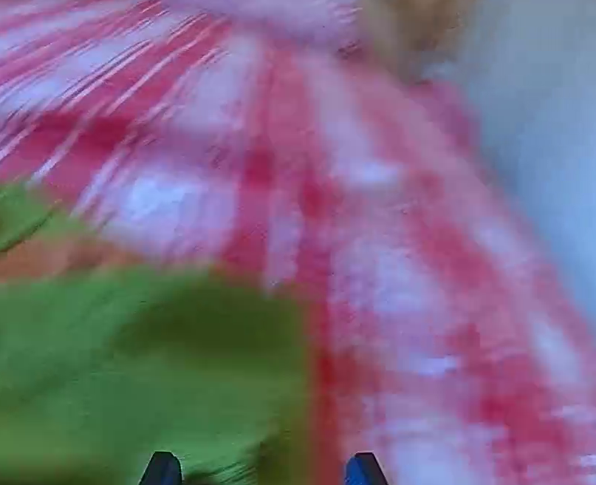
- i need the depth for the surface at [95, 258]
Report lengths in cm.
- 20.6 centimeters
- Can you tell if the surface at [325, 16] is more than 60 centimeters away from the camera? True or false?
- True
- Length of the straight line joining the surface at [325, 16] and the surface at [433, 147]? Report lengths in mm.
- 634 millimeters
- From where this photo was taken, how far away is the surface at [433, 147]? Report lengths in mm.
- 679 millimeters
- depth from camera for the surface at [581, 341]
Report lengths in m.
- 0.377 meters
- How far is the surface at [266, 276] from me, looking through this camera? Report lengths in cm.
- 25.6 centimeters
